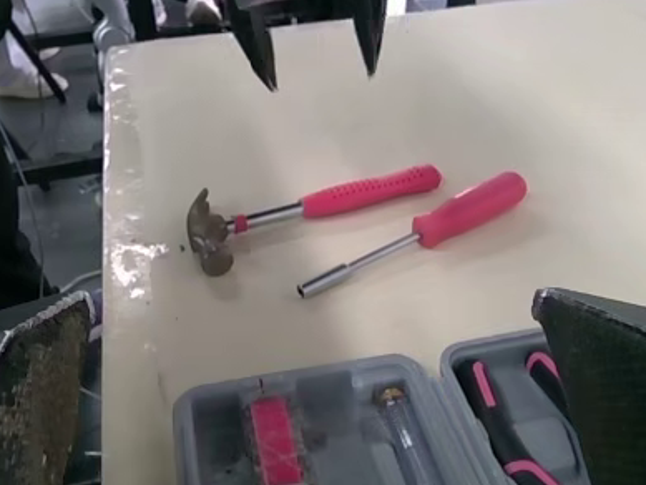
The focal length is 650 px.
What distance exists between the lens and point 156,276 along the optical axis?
38.8 cm

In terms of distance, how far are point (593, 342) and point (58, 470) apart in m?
0.07

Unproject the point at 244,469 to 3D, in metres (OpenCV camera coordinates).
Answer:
(-0.033, 0.097, 0.271)

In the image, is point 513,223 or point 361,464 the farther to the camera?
point 513,223

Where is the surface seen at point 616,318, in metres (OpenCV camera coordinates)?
(0.036, 0.010, 0.085)

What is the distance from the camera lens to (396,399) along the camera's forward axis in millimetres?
302

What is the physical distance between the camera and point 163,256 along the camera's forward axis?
40.3cm

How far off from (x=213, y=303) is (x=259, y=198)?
109mm

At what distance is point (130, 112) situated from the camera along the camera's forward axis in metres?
0.56

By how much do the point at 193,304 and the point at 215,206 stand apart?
9.9 cm

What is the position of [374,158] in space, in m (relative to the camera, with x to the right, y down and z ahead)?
(0.037, -0.063, 0.501)

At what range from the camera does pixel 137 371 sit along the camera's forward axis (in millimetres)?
328

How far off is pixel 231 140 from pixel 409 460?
1.049 ft

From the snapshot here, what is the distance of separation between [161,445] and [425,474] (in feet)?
0.39

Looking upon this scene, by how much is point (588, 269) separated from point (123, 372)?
27.6cm

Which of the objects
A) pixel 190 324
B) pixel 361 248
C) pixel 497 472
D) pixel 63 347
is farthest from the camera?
pixel 361 248

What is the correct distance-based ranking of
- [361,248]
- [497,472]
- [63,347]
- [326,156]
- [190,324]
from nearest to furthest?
[63,347], [497,472], [190,324], [361,248], [326,156]

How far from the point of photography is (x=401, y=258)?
0.41 meters

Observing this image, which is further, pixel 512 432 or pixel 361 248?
pixel 361 248

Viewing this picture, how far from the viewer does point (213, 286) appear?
0.38 metres

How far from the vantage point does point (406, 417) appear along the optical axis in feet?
0.97

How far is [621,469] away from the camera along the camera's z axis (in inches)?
3.25

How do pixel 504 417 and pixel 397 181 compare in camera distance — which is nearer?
pixel 504 417
